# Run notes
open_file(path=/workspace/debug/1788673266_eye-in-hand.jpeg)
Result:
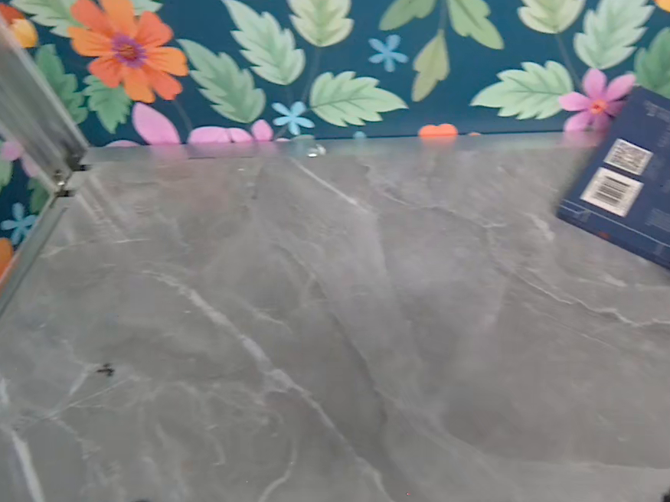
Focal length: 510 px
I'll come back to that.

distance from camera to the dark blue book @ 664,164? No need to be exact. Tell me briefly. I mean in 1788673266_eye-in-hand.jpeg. 13 inches.
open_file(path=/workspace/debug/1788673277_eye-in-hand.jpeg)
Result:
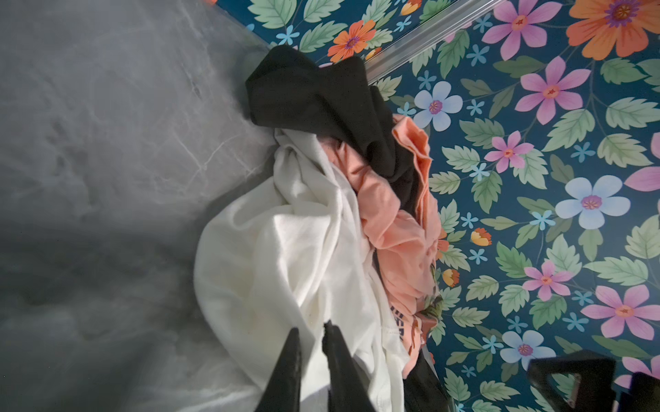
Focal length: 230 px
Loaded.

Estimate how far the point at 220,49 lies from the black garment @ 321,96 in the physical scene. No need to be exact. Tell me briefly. ~4 inches
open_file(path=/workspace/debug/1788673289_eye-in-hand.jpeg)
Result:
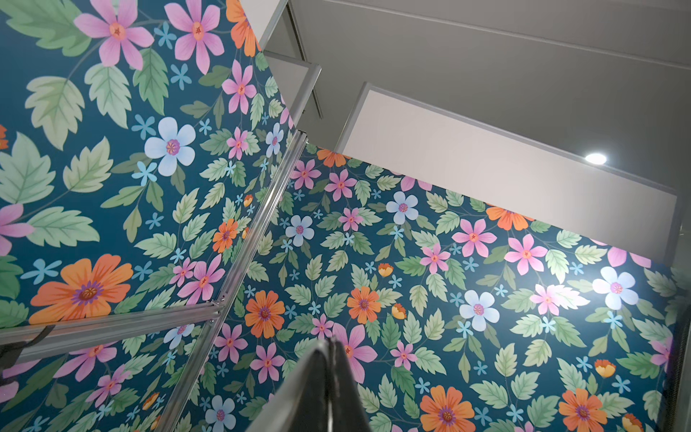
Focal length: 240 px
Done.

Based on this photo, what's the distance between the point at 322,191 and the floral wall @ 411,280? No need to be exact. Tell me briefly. It's about 14 inches.
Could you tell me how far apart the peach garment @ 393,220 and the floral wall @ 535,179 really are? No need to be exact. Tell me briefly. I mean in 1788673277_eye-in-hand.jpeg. About 16 inches apart.
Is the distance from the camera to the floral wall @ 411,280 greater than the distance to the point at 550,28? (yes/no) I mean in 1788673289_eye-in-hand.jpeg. No
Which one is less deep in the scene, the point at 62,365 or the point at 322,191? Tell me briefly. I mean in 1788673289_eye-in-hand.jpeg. The nearer one is the point at 62,365.
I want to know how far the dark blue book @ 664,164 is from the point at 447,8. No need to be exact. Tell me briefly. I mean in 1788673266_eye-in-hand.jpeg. approx 7 inches
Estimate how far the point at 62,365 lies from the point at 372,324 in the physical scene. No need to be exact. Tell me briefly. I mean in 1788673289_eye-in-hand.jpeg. My estimate is 23 inches.
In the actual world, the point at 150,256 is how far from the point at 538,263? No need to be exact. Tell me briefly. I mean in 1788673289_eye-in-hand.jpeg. About 34 inches, straight-line.
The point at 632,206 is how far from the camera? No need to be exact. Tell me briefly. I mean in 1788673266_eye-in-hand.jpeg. 12 inches.
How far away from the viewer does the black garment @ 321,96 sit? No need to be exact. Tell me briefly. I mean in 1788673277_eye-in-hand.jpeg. Estimated at 6 inches.
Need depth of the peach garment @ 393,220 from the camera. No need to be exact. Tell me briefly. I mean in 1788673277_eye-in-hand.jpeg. About 7 inches from the camera.
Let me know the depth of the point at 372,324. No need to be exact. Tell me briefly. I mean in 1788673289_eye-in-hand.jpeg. I'd estimate 25 inches.
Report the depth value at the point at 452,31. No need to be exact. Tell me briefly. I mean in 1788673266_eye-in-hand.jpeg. Depth: 14 inches.
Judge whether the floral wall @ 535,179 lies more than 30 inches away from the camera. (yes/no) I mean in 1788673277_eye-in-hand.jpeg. No
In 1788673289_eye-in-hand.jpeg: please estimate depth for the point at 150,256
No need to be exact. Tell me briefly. Depth: 17 inches.
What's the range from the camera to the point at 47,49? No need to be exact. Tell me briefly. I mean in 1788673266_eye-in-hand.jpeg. I'd estimate 18 inches.
